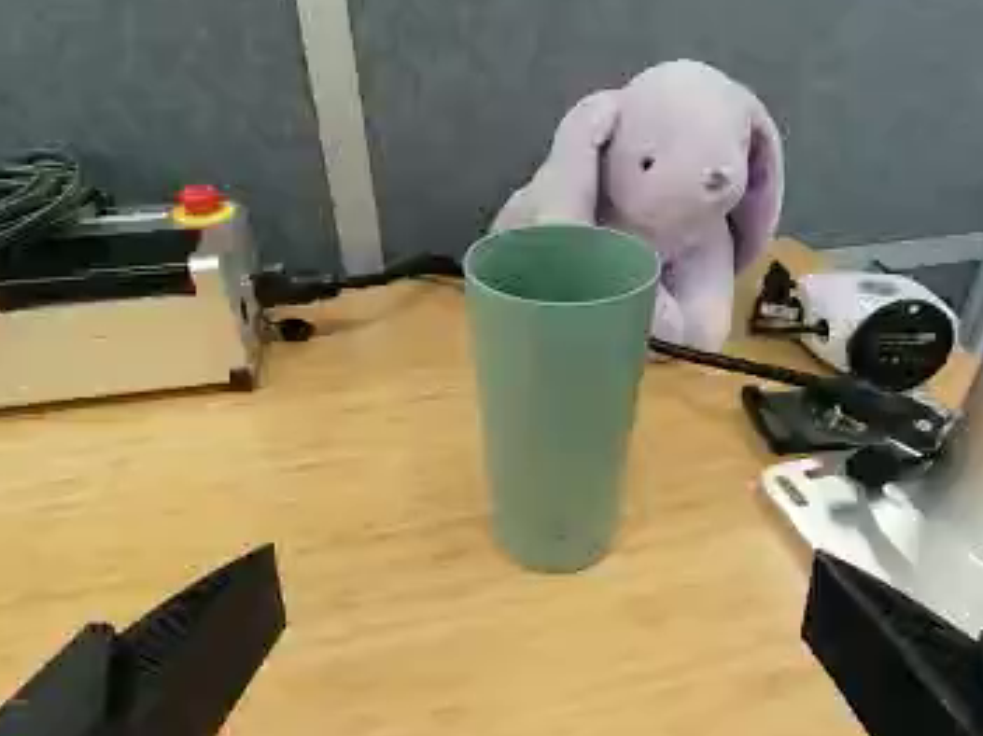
Q1. Give the green cup's coordinates in the camera frame, in cm, with axes x right, y down, z forward.
A1. 0.7, -3.2, 27.4

Q2. Express the location of the red button relative to the camera as a 3D vector in cm, with the axes being x right, y down, z forward.
A2. -26.3, -16.2, 51.0

